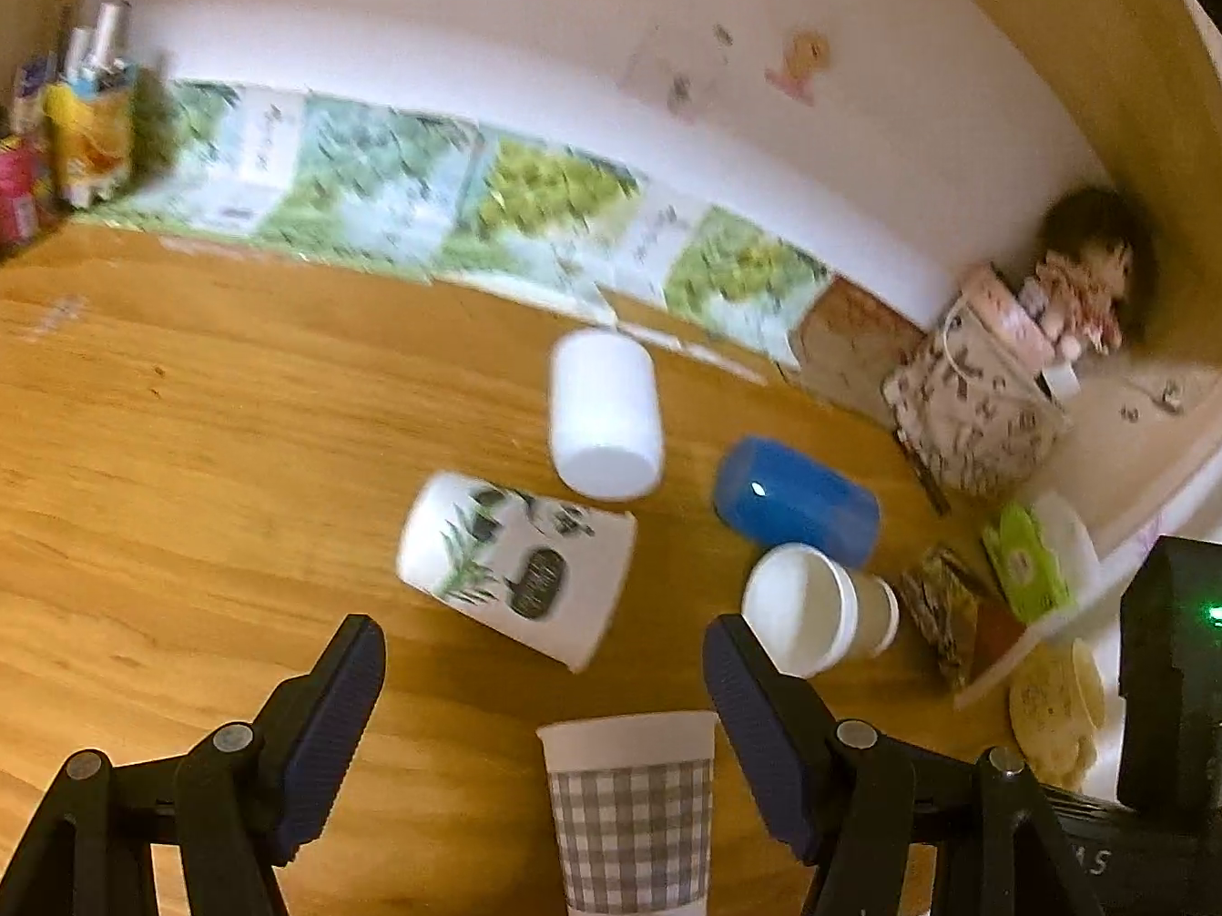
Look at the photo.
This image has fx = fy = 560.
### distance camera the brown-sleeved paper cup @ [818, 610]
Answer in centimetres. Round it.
roughly 25 centimetres

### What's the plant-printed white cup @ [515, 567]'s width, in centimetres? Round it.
roughly 6 centimetres

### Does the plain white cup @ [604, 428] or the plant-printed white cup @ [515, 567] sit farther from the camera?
the plain white cup

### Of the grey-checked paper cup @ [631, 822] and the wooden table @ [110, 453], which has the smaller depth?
the grey-checked paper cup

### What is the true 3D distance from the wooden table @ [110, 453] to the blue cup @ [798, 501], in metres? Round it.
roughly 0.38 metres

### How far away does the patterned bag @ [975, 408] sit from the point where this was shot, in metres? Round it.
roughly 0.44 metres

